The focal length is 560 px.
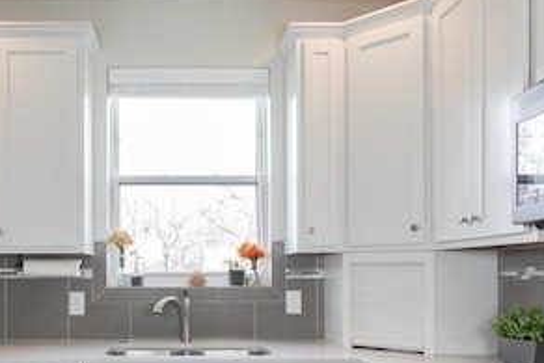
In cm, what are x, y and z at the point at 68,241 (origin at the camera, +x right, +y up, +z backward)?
(-99, -29, -260)

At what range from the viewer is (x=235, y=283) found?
303 cm

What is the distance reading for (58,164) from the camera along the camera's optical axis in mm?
2636

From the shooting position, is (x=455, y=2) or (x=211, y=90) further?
(x=211, y=90)

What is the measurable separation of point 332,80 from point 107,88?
1.21 metres

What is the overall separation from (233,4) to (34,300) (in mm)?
1953

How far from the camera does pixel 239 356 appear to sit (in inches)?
93.4

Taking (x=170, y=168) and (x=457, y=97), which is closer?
(x=457, y=97)

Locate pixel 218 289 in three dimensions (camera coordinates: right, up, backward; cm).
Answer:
(-30, -59, -300)

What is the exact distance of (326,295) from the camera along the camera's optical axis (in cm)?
306

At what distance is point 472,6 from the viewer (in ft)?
7.80

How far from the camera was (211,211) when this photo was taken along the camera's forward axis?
3209 mm

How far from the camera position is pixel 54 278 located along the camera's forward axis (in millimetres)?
2856

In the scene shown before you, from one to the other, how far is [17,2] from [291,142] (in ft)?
5.50

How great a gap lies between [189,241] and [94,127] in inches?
32.1

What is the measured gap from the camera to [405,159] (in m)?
2.68

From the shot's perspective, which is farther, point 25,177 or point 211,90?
point 211,90

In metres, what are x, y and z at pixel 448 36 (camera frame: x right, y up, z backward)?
(0.70, 0.58, -2.55)

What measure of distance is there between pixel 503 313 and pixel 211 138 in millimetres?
1754

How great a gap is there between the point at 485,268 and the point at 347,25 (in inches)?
51.5

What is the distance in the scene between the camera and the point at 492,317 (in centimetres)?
262
